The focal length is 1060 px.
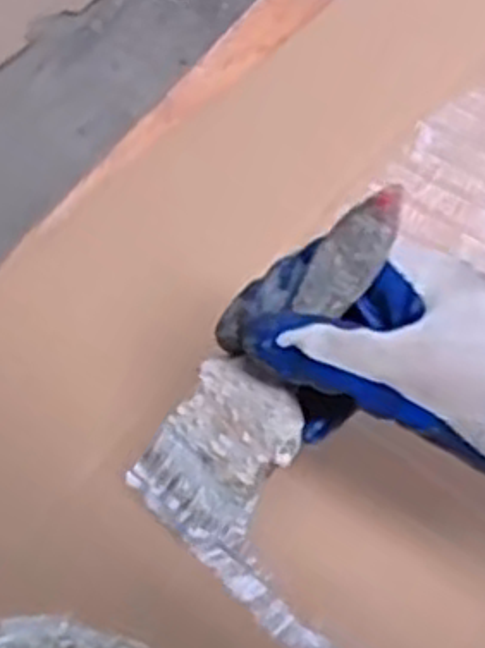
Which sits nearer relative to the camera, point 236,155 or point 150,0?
point 236,155

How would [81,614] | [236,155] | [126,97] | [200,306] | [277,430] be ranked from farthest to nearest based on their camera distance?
[126,97], [236,155], [200,306], [81,614], [277,430]

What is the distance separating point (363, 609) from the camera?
48.5 cm

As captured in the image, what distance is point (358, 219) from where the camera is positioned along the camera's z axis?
38.9 cm

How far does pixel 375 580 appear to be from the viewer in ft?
1.617

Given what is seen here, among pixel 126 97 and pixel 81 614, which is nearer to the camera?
pixel 81 614

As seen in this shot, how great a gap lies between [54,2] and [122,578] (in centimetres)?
164.2

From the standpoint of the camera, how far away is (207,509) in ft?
1.492

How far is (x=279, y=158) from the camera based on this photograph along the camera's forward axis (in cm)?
67.7

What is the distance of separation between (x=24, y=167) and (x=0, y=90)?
5.99 inches

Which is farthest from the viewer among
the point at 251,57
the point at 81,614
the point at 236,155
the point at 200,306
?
the point at 251,57

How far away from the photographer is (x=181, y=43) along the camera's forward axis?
1.899 m

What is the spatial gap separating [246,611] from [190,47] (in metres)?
1.556

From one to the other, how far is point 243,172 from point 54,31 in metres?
1.341

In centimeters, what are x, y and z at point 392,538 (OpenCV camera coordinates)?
(6.8, 9.7, 50.4)

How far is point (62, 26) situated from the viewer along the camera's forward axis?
1.904m

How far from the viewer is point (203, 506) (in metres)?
0.456

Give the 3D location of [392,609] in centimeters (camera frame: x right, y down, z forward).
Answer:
(6.5, 12.3, 48.7)

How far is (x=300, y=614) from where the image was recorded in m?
0.483

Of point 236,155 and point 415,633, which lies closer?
point 415,633

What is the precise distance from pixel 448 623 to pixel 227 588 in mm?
96

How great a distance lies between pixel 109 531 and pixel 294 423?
4.74 inches

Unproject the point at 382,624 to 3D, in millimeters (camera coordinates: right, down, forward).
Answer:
(60, 129, 483)
